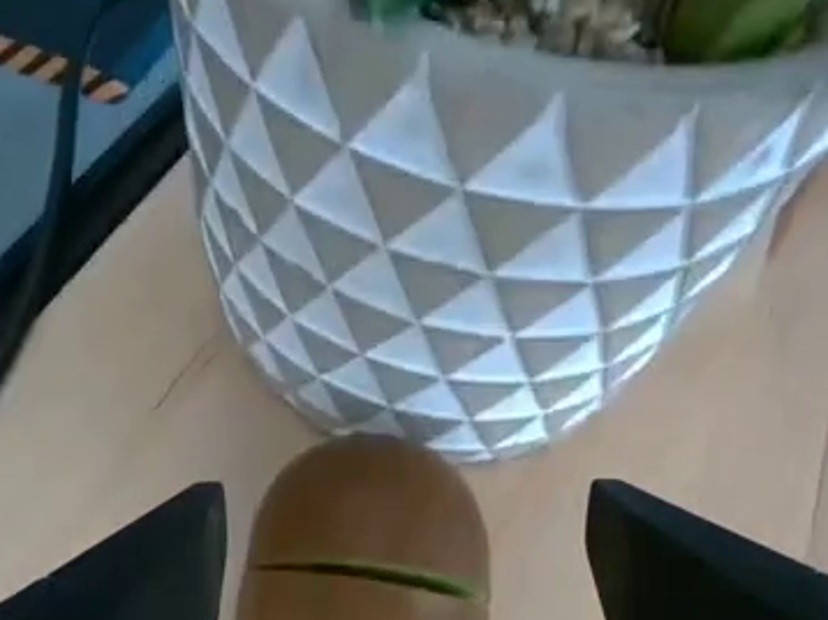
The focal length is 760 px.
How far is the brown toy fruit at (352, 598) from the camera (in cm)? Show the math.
Physical size ≈ 4.8 cm
Opposite edges: (243, 585), (486, 615)
Apparent size = √((486 − 243)² + (615 − 585)²) = 245 px
Depth = focal length × physical size ÷ apparent size = 760 × 4.8 ÷ 245 = 14.9 cm
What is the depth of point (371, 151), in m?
0.110
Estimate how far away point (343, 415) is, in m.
0.182
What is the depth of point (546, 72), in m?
0.095
